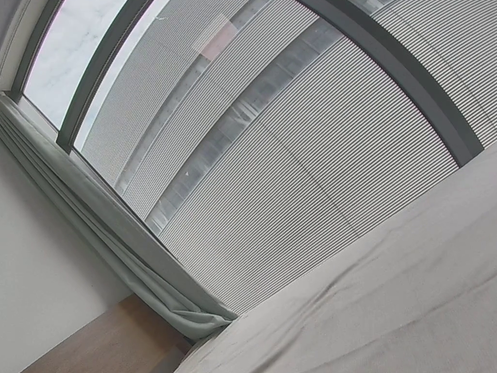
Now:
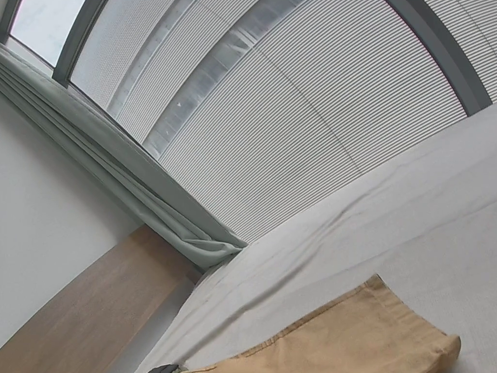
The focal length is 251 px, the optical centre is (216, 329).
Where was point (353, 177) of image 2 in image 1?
[344, 245]
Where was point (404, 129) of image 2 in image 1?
[395, 190]
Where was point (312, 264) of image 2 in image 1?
[292, 351]
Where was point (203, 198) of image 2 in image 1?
[193, 269]
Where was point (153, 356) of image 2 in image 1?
out of view
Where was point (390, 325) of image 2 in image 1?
out of view
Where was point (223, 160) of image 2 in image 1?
[212, 230]
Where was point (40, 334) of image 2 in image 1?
out of view
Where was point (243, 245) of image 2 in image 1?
[233, 317]
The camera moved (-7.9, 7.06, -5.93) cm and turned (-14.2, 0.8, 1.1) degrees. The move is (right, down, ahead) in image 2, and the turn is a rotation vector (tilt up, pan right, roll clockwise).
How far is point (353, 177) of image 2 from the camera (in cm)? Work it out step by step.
In image 1: (344, 245)
Lens distortion: too large to triangulate
Estimated depth ≈ 90.7 cm
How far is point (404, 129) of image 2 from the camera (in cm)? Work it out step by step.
In image 1: (395, 190)
Lens distortion: too large to triangulate
Estimated depth ≈ 68.3 cm
